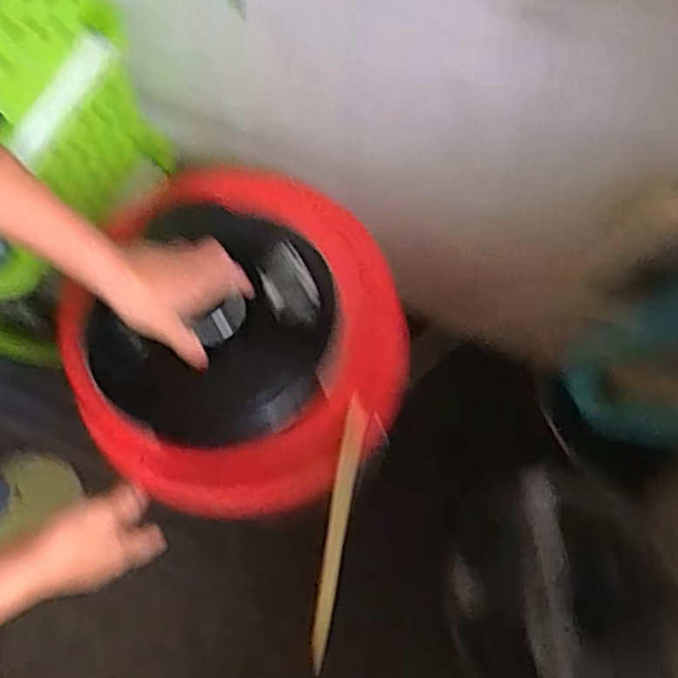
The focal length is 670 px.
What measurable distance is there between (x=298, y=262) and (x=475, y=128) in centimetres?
25.2

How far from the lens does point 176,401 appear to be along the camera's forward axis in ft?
2.179

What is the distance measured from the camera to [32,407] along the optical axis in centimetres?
105.7

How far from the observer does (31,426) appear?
3.476 feet

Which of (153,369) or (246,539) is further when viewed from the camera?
(246,539)

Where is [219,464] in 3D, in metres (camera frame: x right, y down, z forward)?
(-0.121, 0.126, 0.675)

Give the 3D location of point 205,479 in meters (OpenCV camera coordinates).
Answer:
(-0.136, 0.143, 0.679)

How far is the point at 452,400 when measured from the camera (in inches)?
37.85

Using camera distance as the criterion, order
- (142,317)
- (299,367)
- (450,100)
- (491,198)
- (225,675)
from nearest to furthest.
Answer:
(142,317) → (299,367) → (450,100) → (491,198) → (225,675)

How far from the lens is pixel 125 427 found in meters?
0.674

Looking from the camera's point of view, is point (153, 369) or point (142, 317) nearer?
point (142, 317)

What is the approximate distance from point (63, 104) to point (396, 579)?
2.527 ft

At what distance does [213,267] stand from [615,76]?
0.407 meters

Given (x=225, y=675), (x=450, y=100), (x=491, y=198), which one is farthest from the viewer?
(x=225, y=675)

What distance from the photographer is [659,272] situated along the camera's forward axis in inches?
28.38

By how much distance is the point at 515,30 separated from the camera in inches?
24.07

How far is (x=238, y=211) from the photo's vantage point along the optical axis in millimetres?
766

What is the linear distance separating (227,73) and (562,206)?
1.418ft

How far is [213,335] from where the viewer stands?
2.100 feet

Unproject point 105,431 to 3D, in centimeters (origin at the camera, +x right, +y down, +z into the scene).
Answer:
(-23.8, 9.5, 68.4)

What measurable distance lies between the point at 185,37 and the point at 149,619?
2.564 ft

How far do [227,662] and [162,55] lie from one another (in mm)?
825

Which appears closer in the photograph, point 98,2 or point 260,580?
point 98,2
